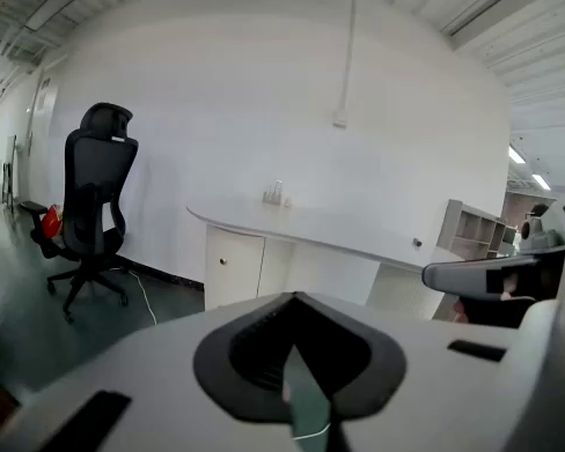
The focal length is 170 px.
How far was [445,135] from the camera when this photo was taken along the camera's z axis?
0.911m

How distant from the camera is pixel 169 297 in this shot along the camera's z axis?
3.506ft

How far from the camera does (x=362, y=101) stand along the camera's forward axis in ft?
2.880

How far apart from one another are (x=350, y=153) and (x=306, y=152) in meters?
0.276

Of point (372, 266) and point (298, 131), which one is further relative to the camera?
point (372, 266)

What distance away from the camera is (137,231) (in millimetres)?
1110

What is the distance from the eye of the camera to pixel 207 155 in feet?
3.208

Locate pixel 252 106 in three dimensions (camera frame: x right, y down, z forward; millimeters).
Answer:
(-184, -712, 903)

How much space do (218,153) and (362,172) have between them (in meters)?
0.905

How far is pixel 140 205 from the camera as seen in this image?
1060mm

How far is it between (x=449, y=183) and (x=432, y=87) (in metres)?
0.768

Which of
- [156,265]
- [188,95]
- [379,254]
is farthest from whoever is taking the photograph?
[156,265]

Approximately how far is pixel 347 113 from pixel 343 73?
288mm

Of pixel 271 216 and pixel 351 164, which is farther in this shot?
pixel 351 164

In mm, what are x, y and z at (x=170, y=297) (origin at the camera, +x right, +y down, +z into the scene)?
(-773, 508, 1070)

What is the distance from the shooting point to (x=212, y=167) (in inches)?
39.19

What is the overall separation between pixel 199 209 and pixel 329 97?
976 millimetres

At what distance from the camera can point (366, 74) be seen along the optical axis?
0.827 m

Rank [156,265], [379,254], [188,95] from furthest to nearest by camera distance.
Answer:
[156,265] → [188,95] → [379,254]

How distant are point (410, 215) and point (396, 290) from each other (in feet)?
2.595

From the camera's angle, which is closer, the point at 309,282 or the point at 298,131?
the point at 298,131

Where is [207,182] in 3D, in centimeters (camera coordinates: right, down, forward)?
(-46.6, -26.8, 101.8)

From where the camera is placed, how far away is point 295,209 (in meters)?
0.954
